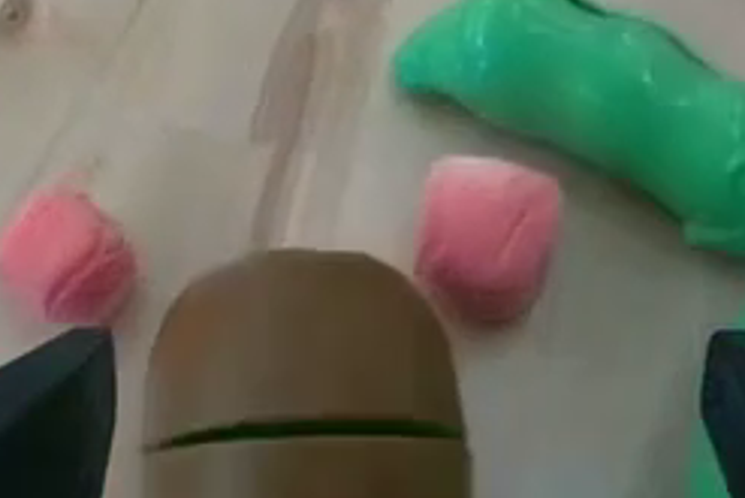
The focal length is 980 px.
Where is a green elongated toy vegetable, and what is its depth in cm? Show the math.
Pixel: (568, 70)
Edges: (594, 163), (665, 30)
Span in the image = √((665 - 594)² + (163 - 30)²) = 151 px
Real span ≈ 3.2 cm
Depth = focal length × real span / span in the image = 980 × 3.2 / 151 = 20.8 cm
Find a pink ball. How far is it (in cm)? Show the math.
Pixel: (493, 203)
Edges: (464, 315), (503, 160)
Span in the image = √((503 - 464)² + (315 - 160)²) = 160 px
Real span ≈ 3.4 cm
Depth = focal length × real span / span in the image = 980 × 3.4 / 160 = 20.8 cm
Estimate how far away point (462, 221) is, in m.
0.20
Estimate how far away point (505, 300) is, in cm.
20.9
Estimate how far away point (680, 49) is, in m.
0.21
